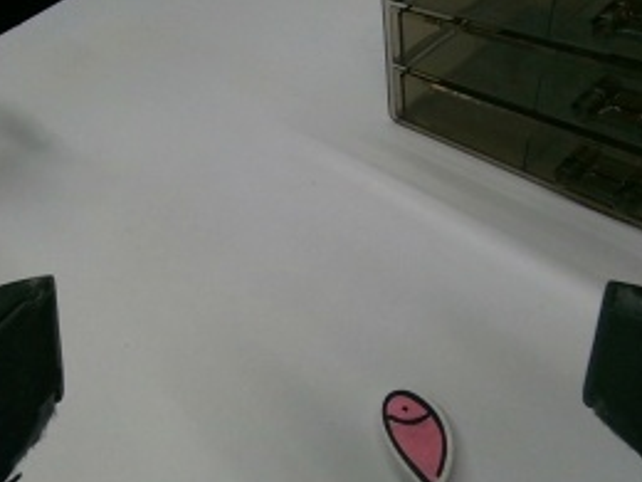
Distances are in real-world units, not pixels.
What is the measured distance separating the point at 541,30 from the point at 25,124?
13.79 inches

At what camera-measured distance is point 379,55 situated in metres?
0.36

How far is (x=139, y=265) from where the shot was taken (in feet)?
0.90

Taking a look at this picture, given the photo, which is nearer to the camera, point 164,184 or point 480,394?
point 480,394

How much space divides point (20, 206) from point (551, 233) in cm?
30.2

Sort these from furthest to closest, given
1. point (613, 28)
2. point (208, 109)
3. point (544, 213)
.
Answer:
point (208, 109)
point (544, 213)
point (613, 28)

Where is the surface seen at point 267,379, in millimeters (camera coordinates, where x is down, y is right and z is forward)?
(57, -22, 219)

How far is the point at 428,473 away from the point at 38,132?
0.35 metres

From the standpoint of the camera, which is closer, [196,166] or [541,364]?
[541,364]

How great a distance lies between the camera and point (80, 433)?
216 millimetres

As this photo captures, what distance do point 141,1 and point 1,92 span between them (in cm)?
15.5

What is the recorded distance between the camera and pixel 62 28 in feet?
1.59

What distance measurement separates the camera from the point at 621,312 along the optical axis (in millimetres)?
82

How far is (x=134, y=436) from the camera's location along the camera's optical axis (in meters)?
0.21

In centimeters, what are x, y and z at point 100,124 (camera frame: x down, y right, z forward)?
(-8.2, -15.6, 36.7)

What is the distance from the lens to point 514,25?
223 millimetres

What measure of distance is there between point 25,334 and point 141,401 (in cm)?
16.4

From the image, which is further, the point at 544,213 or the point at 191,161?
the point at 191,161

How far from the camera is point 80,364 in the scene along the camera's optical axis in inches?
9.39

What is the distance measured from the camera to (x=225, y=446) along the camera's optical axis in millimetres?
203

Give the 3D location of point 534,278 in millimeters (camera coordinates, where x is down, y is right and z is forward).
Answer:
(15, 87, 231)

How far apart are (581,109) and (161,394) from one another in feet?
0.68

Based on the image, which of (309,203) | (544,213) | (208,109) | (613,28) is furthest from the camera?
(208,109)
